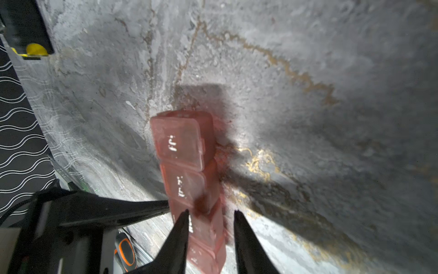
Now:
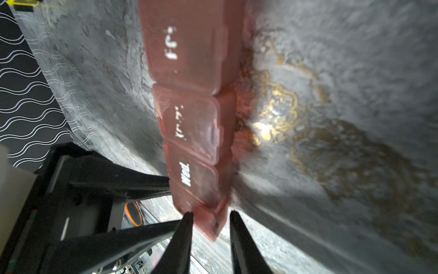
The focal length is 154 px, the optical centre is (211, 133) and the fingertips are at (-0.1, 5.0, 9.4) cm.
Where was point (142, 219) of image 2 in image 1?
[135, 257]
